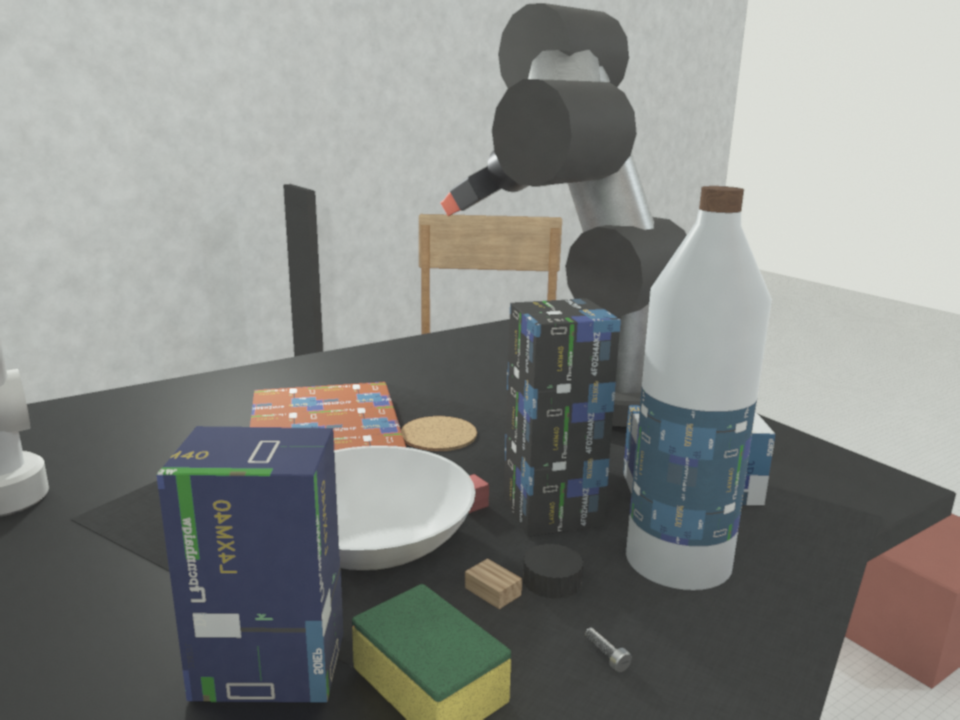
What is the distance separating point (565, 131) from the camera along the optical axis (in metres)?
0.758

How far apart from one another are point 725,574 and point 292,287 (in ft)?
7.955

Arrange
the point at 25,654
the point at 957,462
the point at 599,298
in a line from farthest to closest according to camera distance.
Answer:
1. the point at 957,462
2. the point at 599,298
3. the point at 25,654

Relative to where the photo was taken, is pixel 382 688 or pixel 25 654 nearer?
pixel 382 688

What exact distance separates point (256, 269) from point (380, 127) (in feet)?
2.671

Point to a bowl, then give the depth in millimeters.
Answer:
(396, 504), 721 millimeters

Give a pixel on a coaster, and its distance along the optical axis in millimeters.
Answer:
(438, 433), 880 millimeters

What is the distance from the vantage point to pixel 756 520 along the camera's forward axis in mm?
720

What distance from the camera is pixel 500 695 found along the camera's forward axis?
48.9 cm

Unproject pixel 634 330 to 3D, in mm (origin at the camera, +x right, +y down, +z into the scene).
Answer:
(181, -35, 902)

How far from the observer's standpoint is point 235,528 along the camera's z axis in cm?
45.3

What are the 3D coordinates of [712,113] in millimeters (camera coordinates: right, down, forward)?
(1498, -1588, 4963)

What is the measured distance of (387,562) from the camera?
596 mm

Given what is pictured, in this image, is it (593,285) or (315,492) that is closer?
(315,492)

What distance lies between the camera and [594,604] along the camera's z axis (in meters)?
0.597

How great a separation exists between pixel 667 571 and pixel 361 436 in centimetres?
35.9

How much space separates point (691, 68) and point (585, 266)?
14.114 ft

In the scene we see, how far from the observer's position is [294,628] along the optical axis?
0.477m

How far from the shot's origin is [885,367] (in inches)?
142.95
